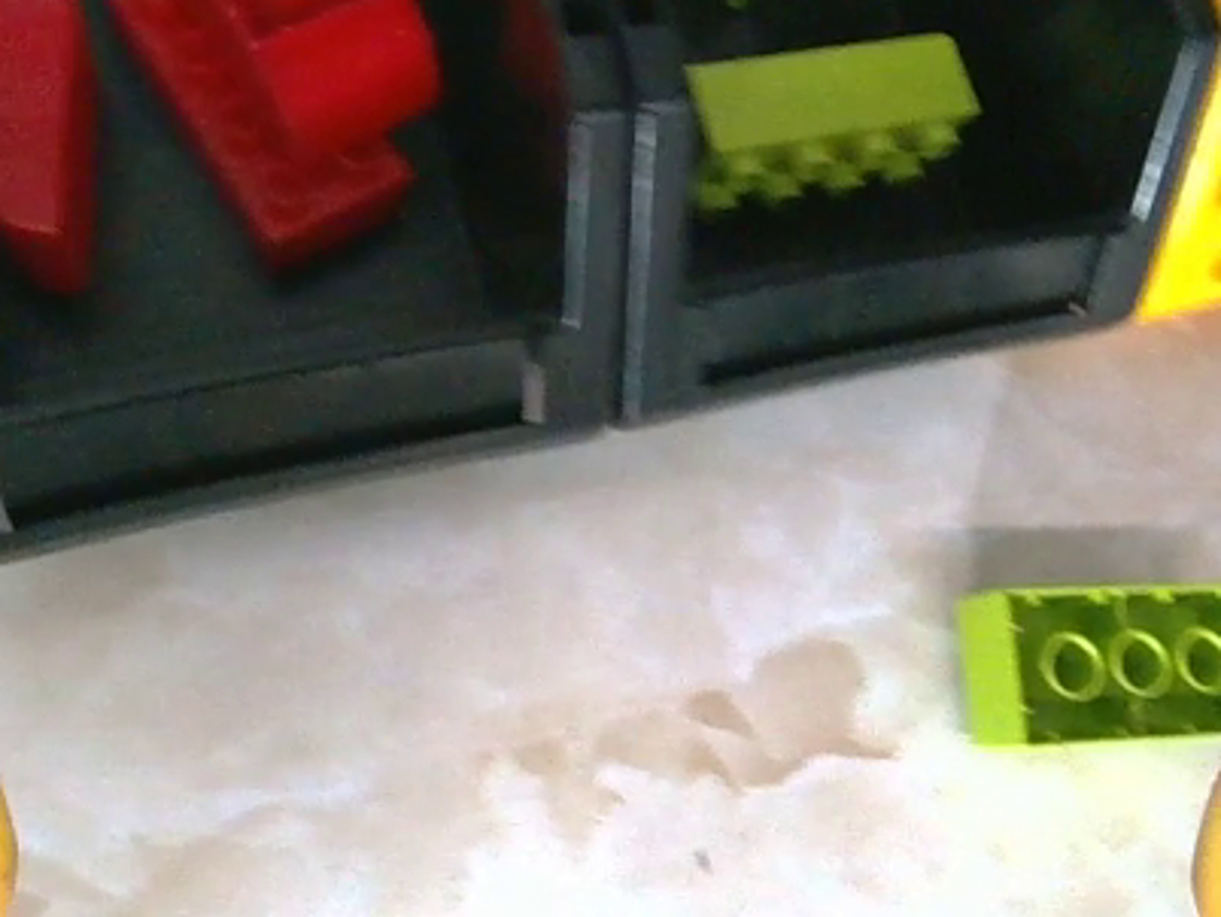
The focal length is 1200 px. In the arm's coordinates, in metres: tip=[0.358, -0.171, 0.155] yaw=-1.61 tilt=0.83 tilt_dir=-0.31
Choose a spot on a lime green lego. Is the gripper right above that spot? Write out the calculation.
Lime green lego: pixel (1070, 666)
Where the gripper would land: (386, 801)
Gap right in the image ≈ 0.135 m
Gap up in the image ≈ 0.026 m
Image right, in the arm's axes = (cos(yaw), sin(yaw)) = (cos(-1.61), sin(-1.61)) = (-0.039, -0.999)
Image up, in the arm's axes = (-sin(yaw), cos(yaw)) = (0.999, -0.039)
Move = gap right * image right + gap up * image up = 0.135 * (-0.039, -0.999) + 0.026 * (0.999, -0.039) = (0.021, -0.136) m
New position = tip + move = (0.358, -0.171) + (0.021, -0.136) = (0.379, -0.307) m
Length of the move = sqrt(0.021^2 + (-0.136)^2) = 0.138 m
Lined up (within 0.02 m)? 0.138 >= 0.02, so no
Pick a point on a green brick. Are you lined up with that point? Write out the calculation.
Green brick: pixel (833, 119)
Where the gripper would land: (386, 801)
Gap right in the image ≈ 0.079 m
Gap up in the image ≈ 0.134 m
Image right, in the arm's axes = (cos(yaw), sin(yaw)) = (cos(-1.61), sin(-1.61)) = (-0.039, -0.999)
Image up, in the arm's axes = (-sin(yaw), cos(yaw)) = (0.999, -0.039)
Move = gap right * image right + gap up * image up = 0.079 * (-0.039, -0.999) + 0.134 * (0.999, -0.039) = (0.131, -0.084) m
New position = tip + move = (0.358, -0.171) + (0.131, -0.084) = (0.489, -0.255) m
Length of the move = sqrt(0.131^2 + (-0.084)^2) = 0.156 m
Lined up (within 0.02 m)? 0.156 >= 0.02, so no
